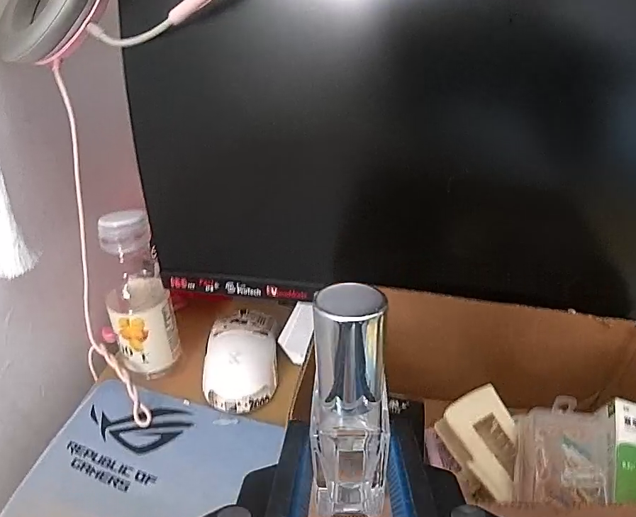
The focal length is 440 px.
Measure the bottle at 348,411 to the point at 32,133, straight line. Spell it out.

Three hundred twenty-seven millimetres.

The point at 422,31 is how far from the camera? Spell it out.

Two hundred four millimetres.

In this picture, how far from the camera is the bottle at 348,411? Spell it out.

One hundred seven millimetres.

If I drew a straight line from the point at 349,71 to the point at 186,385, how long would it be? Spell it out.

Two hundred eighty-two millimetres.

distance from camera to the point at 139,249? Spell it out.

Three hundred fifteen millimetres.

Looking at this photo, what's the depth of the point at 64,49? Spell it out.

Two hundred forty-two millimetres.

what's the gap in depth from the point at 349,71 to the point at 512,381
Spell it out.

Eighty-two millimetres.

